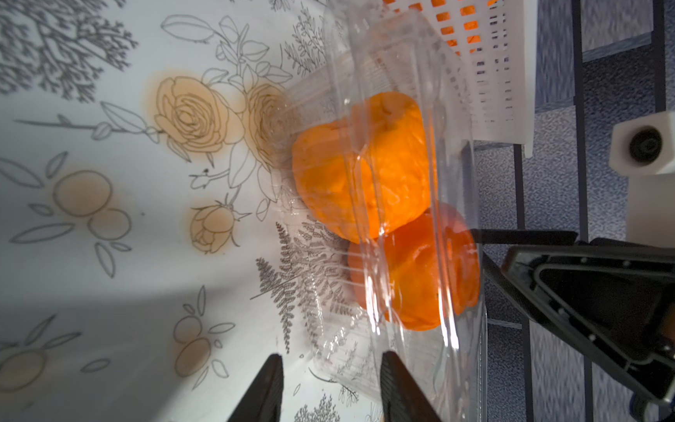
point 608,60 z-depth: 18.1 inches
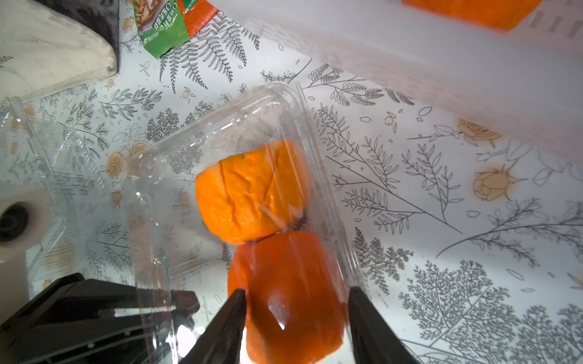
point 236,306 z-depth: 3.2 inches
